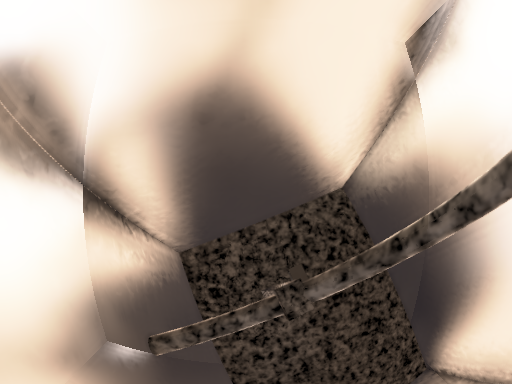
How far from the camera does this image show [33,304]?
197 mm

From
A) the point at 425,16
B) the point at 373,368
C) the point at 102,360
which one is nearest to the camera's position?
the point at 102,360

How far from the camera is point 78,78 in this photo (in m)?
0.285

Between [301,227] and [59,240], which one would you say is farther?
[301,227]

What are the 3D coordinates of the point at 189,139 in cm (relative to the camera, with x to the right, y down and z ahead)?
(-18.7, -14.7, 58.8)

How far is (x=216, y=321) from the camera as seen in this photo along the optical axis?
596 mm

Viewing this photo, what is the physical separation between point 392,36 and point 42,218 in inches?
41.33

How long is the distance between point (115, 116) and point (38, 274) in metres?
0.372

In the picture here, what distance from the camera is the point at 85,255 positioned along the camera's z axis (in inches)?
16.77

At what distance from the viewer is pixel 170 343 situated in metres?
0.536

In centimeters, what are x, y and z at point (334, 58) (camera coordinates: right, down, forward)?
(22.1, -37.5, 51.3)

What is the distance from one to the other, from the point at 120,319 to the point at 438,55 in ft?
4.701

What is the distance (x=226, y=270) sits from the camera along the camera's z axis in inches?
55.21

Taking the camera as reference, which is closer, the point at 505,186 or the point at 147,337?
the point at 505,186

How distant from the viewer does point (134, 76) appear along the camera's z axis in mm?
353

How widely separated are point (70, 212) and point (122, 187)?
218mm

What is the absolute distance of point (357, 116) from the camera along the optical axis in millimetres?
836

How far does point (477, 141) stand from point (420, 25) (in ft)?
1.620

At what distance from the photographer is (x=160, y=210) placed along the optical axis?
0.853m

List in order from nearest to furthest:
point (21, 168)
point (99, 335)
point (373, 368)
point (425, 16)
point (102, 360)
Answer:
point (21, 168) → point (102, 360) → point (99, 335) → point (425, 16) → point (373, 368)

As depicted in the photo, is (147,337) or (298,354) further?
(298,354)

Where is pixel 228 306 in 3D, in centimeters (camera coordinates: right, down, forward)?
(-17.9, 74.6, 129.6)

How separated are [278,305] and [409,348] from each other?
1.526 m
